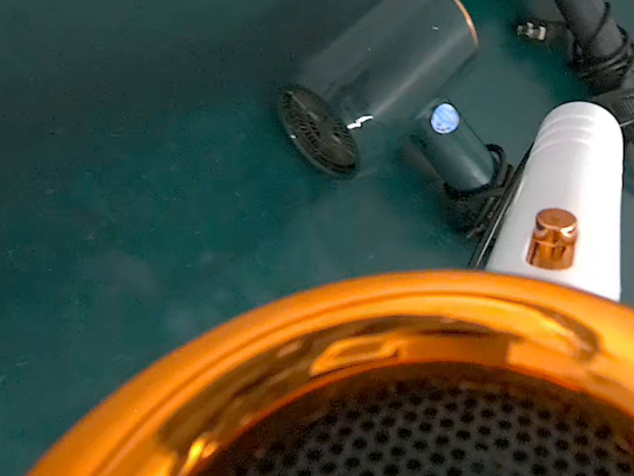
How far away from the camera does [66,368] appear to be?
1.009 feet

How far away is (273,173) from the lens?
1.181 ft

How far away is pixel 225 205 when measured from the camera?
34.7 cm

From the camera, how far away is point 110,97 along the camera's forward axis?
0.34m

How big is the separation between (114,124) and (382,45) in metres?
0.15

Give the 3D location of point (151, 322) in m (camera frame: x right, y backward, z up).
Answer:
(-0.077, -0.322, -0.038)

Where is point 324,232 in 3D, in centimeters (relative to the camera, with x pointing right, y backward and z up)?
(0.8, -36.4, 0.4)

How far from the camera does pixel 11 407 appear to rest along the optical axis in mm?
298

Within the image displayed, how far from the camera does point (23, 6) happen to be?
0.34 m

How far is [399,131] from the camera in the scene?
329 millimetres

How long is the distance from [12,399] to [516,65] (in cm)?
37.6

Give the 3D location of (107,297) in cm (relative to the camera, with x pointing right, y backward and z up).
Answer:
(-9.6, -31.9, -2.6)

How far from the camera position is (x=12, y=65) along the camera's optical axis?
1.080 ft

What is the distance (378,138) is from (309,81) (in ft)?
0.15

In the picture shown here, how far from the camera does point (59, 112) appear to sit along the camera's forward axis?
0.33m

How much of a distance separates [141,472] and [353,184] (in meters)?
0.31
